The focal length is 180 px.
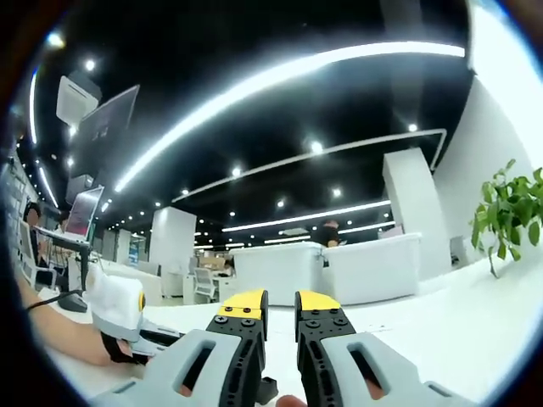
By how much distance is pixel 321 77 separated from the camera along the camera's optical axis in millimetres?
1814

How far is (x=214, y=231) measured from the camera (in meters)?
5.366

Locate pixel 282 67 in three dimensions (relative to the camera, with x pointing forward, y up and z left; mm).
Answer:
(1377, 1328, -15)

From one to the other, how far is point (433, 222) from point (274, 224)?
404.2 cm

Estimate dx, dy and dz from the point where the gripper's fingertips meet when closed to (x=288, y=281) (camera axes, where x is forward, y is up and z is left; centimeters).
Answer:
(55.7, -26.3, -1.6)

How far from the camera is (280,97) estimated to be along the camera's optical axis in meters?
2.132

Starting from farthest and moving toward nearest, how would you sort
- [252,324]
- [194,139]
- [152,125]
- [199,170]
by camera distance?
[199,170] > [194,139] > [152,125] > [252,324]

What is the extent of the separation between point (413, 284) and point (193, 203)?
528.5 cm

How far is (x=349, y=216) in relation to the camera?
16.688 ft

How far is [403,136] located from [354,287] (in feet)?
9.746

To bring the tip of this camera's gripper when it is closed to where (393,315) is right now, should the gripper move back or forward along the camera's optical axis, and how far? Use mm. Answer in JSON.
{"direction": "forward", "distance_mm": 204}

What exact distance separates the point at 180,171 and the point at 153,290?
2713 mm

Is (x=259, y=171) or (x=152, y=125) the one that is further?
(x=259, y=171)

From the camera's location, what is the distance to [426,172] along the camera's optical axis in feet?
7.386

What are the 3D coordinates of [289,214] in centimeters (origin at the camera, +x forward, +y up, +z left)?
(516.7, -30.9, -24.3)

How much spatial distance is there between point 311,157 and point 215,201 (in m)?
2.891

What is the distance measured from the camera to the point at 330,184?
4.073 m

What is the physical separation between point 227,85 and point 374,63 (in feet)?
6.181

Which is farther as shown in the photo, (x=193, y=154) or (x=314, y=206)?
(x=314, y=206)

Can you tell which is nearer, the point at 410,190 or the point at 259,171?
the point at 410,190

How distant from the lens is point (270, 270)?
0.726 m

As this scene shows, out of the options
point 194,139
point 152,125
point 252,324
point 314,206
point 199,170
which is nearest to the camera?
point 252,324

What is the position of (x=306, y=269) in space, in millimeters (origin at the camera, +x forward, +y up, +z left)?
(665, -259, -100)

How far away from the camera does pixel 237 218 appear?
540.1cm

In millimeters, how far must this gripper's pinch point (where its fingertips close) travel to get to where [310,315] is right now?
62

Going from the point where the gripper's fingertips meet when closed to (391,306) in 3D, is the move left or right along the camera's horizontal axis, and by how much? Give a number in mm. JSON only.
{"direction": "right", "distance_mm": 336}

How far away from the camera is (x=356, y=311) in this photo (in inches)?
18.21
